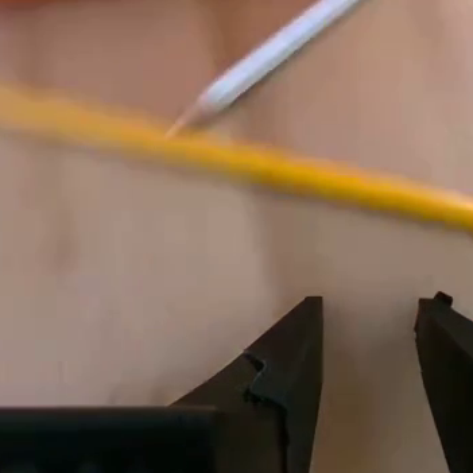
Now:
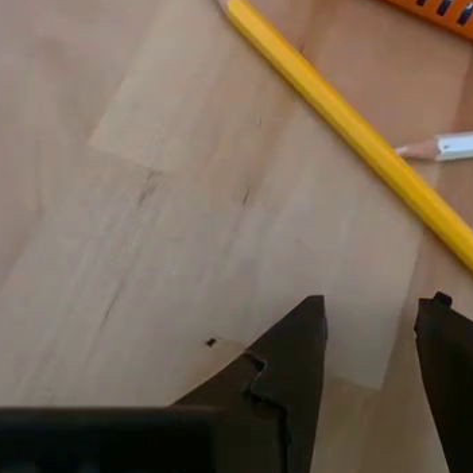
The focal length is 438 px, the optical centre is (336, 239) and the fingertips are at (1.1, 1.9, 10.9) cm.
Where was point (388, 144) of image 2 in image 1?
[166, 124]
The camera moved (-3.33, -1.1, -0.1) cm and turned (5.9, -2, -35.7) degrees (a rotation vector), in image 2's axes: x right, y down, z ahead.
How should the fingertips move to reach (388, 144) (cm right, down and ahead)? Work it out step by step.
In image 1: (166, 124)
Lens distortion: small
With the camera's turn undone = (166, 124) rotated by (-5.9, 2, 35.7) degrees = (269, 100)
Parallax in x = 269 - 388 = -119 px
Pixels from centre = 269 - 336 = -67 px
Depth = (focal length * move right - pixels from centre * move ahead) / parallax = (438 * (-3.33) - (-67) * (-0.1)) / (-119) = (-1458.54 - 6.7) / (-119) = -1465.24 / (-119) = 12.3 cm
Right of the camera = (x - centre x) * depth / focal length = (388 - 336) * 12.3 / 438 = 1.5 cm
Down from the camera = (y - centre y) * depth / focal length = (144 - 239) * 12.3 / 438 = -2.7 cm
From the fingertips = (right, down, depth) - fingertips = (1.5, -2.7, 12.3) - (1.1, 1.9, 10.9) = (0.4, -4.6, 1.4) cm
Between the fingers? no
